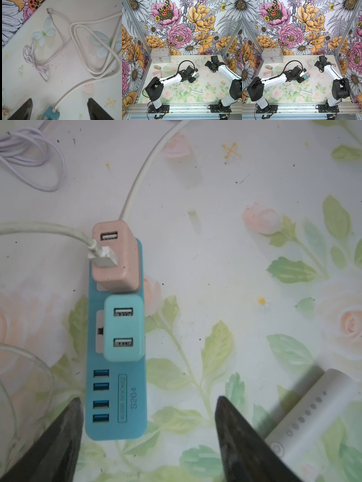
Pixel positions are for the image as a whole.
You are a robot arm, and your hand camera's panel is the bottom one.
How far does the arm still need to advance before the fingertips are even with the blue power strip near [137, 380]?
About 0.057 m

you need to point at the pink adapter near [123, 273] - up or down in your camera picture?
Up

Please estimate the fingertips' distance from the mint adapter near [123, 328].
About 0.050 m

